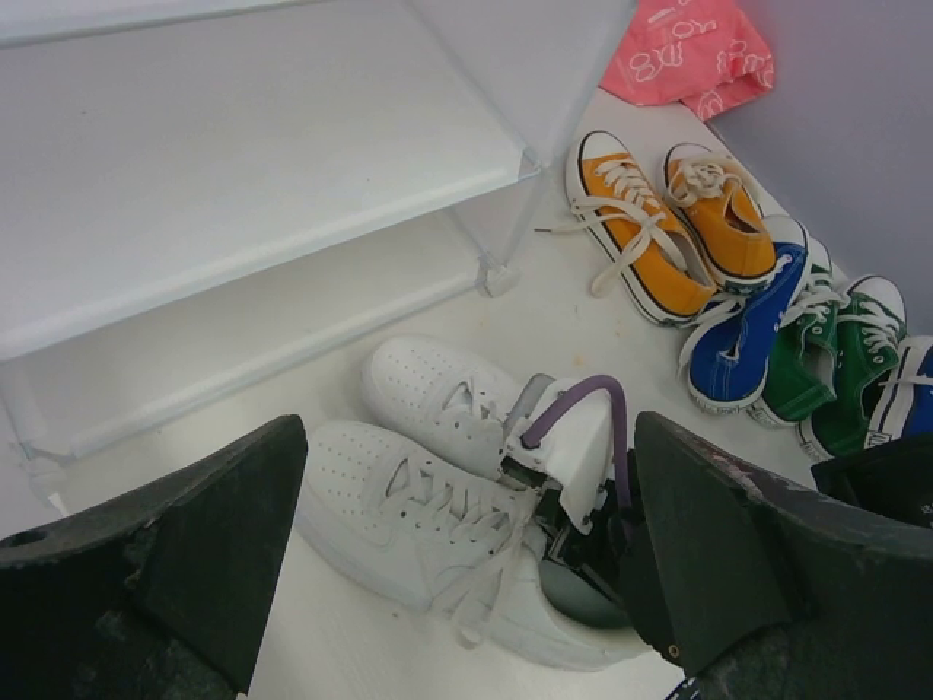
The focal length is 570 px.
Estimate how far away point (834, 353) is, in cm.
55.5
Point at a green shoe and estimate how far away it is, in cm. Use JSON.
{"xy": [869, 324], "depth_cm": 60.2}
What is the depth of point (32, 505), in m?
0.39
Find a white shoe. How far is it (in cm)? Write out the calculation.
Pixel: (426, 533)
Edge pixels: (447, 614), (501, 486)
Span in pixels = √((501 - 447)² + (614 - 486)²) = 139 px
Physical span ≈ 9.3 cm
Distance from the camera = focal length × physical span / span in pixels = 570 × 9.3 / 139 = 38.1 cm
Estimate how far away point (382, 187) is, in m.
0.39
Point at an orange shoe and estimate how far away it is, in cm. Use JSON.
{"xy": [710, 188], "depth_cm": 58.1}
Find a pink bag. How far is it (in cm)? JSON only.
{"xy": [694, 51], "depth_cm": 73.0}
